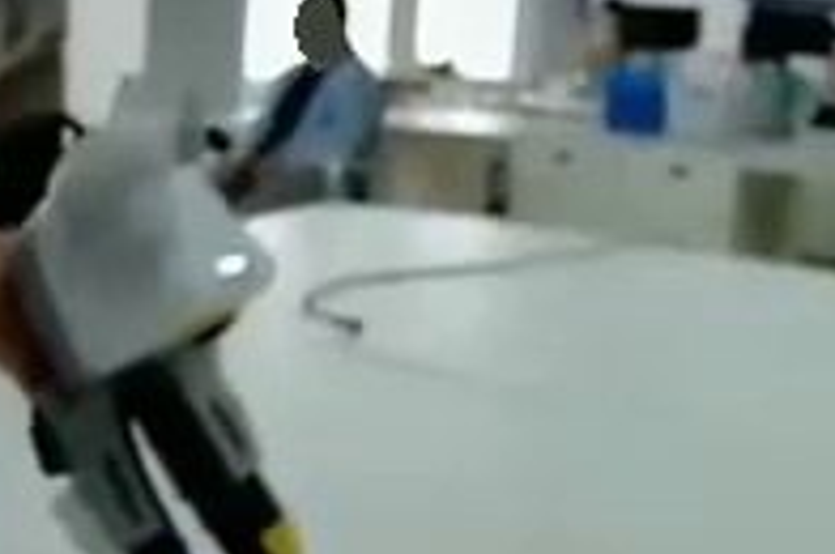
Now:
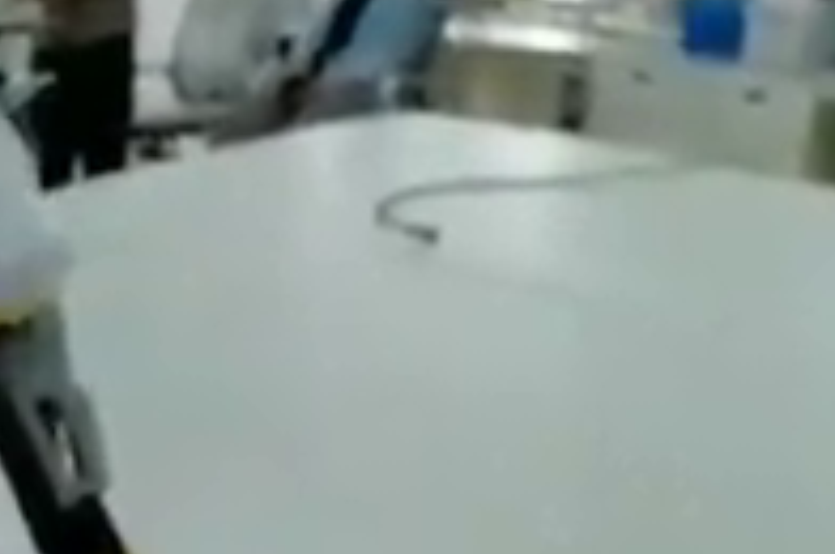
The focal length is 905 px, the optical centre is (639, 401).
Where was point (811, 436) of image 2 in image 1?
[736, 506]
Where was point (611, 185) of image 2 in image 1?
[538, 268]
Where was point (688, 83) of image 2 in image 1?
[611, 160]
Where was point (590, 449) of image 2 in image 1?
[520, 530]
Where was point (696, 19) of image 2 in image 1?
[619, 95]
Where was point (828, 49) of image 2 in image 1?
[749, 118]
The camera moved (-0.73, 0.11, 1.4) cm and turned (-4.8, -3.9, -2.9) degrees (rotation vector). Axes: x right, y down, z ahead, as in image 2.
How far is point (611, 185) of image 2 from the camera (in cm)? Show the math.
In image 1: (538, 268)
Lens distortion: small
Corrected for the turn = (538, 268) rotated by (4.8, 3.9, 2.9) degrees = (608, 187)
Parallax in x = 608 − 611 = -3 px, too small to triangulate
Estimated depth ≈ 97.9 cm
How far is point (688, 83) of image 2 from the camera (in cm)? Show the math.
In image 1: (611, 160)
Lens distortion: too large to triangulate
Estimated depth ≈ 261.7 cm
